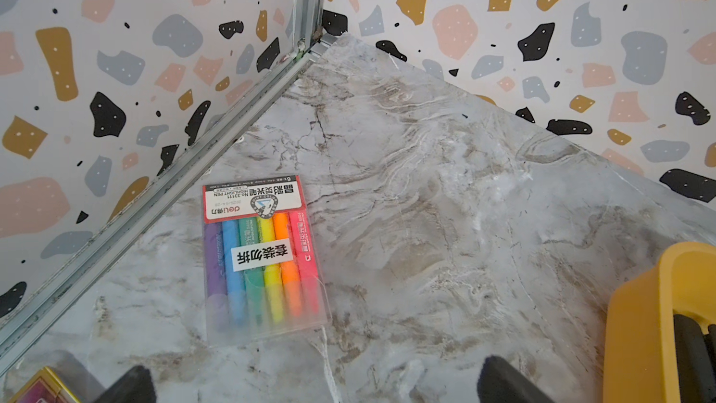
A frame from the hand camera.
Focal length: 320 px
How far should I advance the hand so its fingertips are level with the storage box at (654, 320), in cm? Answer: 10.1 cm.
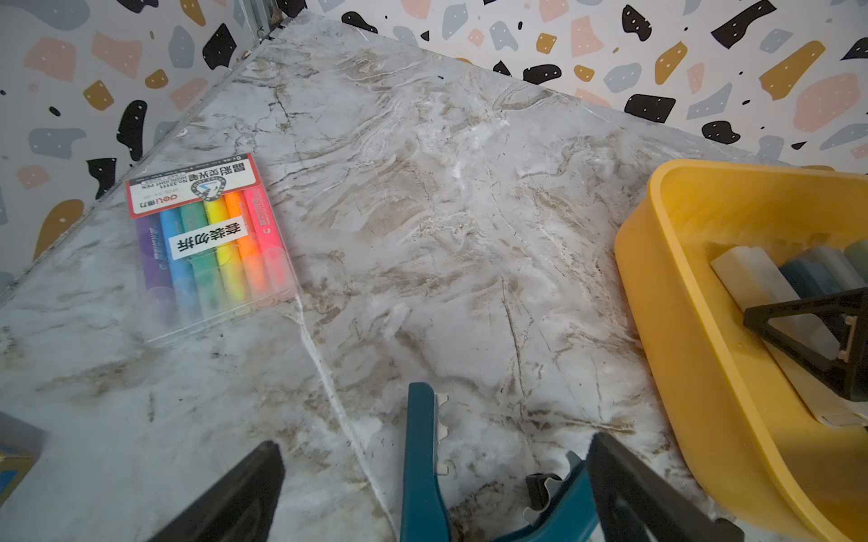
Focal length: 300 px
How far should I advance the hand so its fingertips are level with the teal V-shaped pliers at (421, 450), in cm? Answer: 4.8 cm.
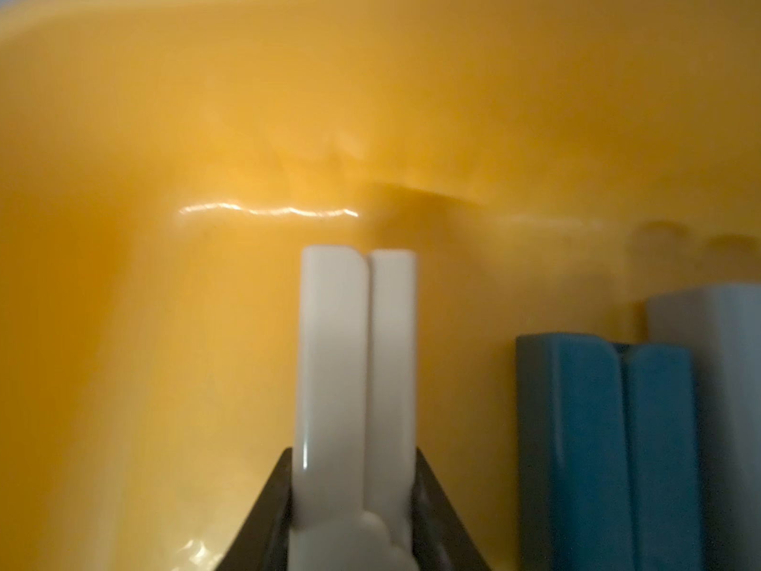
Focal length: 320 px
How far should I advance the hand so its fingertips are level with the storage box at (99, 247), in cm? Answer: 4.1 cm.
